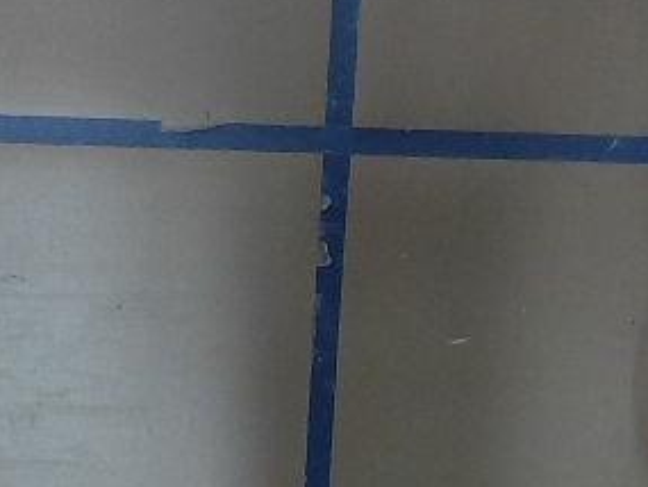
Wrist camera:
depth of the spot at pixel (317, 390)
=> 41 centimetres
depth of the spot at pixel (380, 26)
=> 39 centimetres
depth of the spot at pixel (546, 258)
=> 41 centimetres
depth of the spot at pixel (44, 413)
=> 40 centimetres
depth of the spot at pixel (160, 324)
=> 40 centimetres
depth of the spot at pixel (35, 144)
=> 38 centimetres
